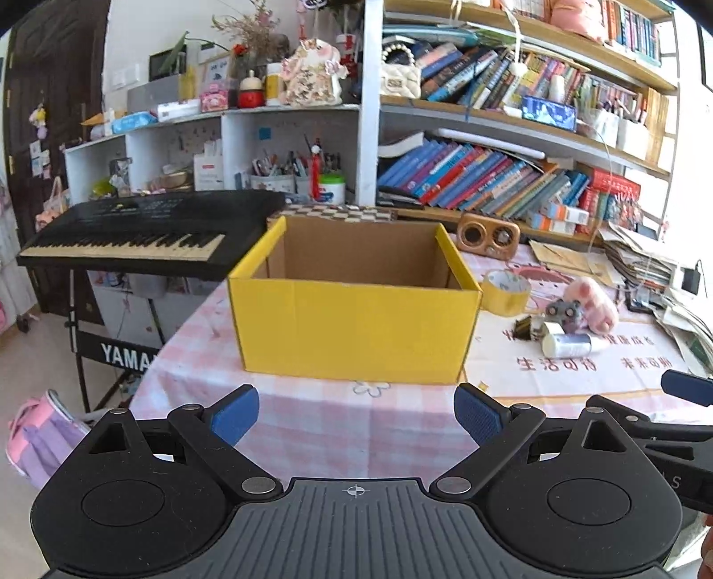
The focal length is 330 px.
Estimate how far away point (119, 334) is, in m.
1.219
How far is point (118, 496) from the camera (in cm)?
4.6
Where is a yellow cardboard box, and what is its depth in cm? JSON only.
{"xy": [352, 330], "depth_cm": 31.5}
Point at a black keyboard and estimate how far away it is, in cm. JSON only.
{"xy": [133, 236], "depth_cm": 68.9}
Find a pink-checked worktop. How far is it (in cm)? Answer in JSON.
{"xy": [312, 428], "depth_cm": 35.0}
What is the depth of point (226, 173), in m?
0.865
